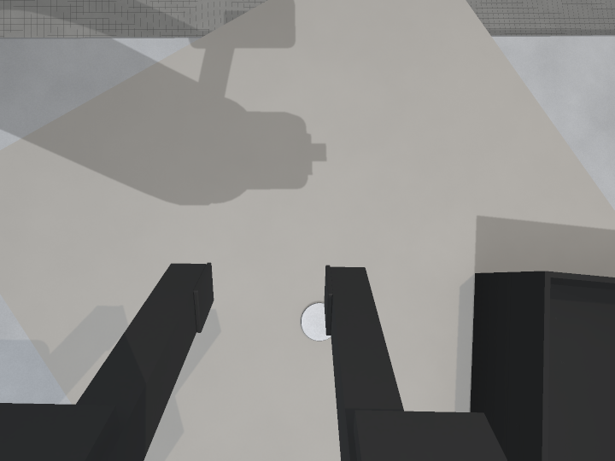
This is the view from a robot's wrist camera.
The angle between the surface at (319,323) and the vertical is 90 deg.
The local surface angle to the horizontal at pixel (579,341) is 0 deg.
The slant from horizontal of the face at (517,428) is 90 deg.
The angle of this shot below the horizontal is 81 deg.
